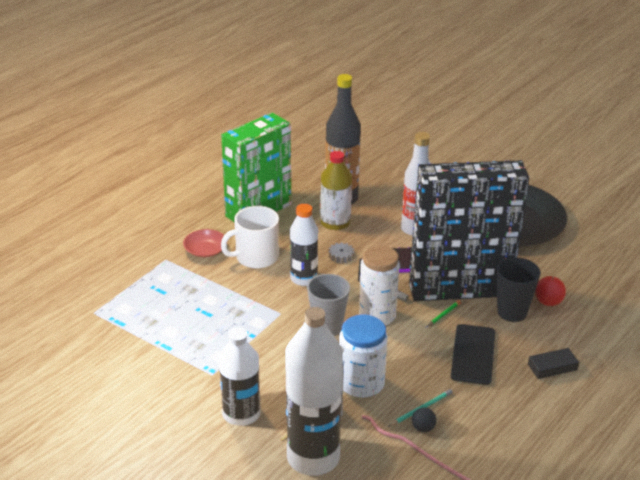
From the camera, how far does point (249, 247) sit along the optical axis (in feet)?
7.055

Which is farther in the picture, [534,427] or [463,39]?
[463,39]

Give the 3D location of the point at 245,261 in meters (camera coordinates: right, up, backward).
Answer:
(-0.153, -0.044, -2.177)

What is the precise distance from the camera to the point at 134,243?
2242mm

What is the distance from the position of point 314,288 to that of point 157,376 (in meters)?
0.335

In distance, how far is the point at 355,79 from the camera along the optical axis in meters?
2.848

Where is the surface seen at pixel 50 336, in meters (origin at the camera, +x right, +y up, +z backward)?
(-0.510, -0.183, -2.002)

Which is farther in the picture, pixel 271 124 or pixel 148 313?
pixel 271 124

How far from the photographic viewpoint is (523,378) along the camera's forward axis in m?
1.925

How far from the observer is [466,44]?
302.6 cm

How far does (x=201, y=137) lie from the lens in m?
2.595

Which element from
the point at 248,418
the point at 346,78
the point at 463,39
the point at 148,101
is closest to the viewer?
the point at 248,418

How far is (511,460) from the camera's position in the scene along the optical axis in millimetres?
1766

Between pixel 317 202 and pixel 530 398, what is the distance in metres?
0.720

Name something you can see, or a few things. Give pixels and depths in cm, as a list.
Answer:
- box (465, 227): 199.9 cm

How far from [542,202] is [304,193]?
0.534 meters

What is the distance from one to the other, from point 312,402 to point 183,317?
1.628ft

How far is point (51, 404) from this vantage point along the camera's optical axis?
1.858 metres
